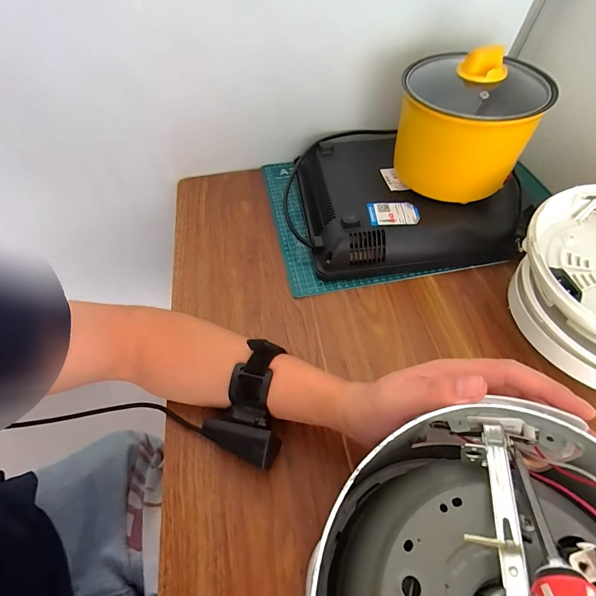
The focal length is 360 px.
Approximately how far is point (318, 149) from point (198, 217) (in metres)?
0.22

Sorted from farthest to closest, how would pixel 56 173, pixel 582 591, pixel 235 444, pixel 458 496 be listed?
1. pixel 56 173
2. pixel 235 444
3. pixel 458 496
4. pixel 582 591

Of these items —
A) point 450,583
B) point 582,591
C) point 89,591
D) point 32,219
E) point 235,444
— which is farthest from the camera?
point 32,219

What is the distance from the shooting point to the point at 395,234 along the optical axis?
46.9 cm

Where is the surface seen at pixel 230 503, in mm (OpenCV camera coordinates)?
(-62, 186, 324)

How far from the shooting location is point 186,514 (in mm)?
318

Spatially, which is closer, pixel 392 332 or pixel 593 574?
pixel 593 574

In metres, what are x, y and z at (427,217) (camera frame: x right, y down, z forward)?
(0.173, -0.108, 0.477)

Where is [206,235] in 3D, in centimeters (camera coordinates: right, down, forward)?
(-13.8, -9.5, 53.7)

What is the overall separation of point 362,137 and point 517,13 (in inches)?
10.66

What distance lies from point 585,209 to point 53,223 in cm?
101.7

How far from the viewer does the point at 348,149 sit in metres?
0.57

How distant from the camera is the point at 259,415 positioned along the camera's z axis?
12.92 inches

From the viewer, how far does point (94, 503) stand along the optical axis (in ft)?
1.30

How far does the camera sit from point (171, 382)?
1.116ft

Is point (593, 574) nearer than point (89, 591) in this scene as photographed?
Yes

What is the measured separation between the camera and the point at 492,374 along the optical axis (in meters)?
0.24

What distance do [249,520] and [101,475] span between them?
0.703 feet

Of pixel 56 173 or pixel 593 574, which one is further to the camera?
pixel 56 173

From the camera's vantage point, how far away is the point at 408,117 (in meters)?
0.45

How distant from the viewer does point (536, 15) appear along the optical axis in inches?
20.75

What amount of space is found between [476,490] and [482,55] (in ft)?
1.45

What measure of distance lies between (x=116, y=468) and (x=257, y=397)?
0.797 ft
